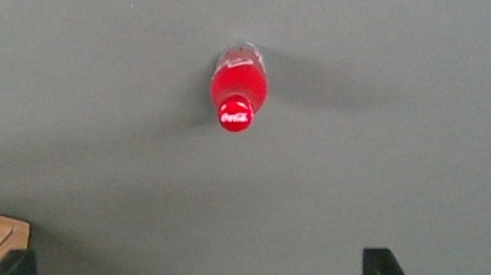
From the end effector fingertips to the bottle at [238, 86] it is 309 millimeters.
